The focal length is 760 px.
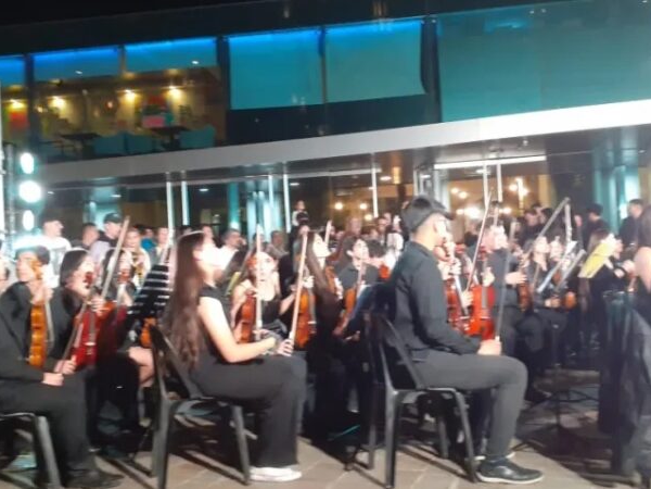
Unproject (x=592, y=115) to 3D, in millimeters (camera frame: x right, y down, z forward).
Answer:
(3262, -1569, 9162)

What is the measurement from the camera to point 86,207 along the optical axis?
14.3m

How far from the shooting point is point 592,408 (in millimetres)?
5875

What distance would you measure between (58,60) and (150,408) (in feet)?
38.5

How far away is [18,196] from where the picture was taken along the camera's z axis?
872 cm

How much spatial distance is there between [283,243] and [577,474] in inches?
238

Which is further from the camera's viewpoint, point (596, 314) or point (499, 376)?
point (596, 314)

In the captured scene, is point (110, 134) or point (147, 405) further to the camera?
point (110, 134)

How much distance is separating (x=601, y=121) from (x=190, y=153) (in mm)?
6123

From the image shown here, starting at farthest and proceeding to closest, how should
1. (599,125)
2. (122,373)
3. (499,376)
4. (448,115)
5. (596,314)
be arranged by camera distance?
(448,115) → (599,125) → (596,314) → (122,373) → (499,376)

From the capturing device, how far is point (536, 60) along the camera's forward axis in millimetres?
11709

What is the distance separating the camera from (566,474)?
14.2 ft

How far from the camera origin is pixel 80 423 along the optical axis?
14.6 feet

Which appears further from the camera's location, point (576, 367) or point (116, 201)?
point (116, 201)

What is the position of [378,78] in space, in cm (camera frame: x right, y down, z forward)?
(94, -295, 1349)

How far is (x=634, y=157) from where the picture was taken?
454 inches

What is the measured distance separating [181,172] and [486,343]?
8.65 metres

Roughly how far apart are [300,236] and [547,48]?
7.68 metres

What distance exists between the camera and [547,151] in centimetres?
1177

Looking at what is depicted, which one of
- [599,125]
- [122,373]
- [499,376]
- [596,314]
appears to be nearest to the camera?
[499,376]

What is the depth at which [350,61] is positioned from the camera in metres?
13.8

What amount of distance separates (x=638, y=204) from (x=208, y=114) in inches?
347

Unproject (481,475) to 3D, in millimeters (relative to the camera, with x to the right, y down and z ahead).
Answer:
(877, 1299, 4247)
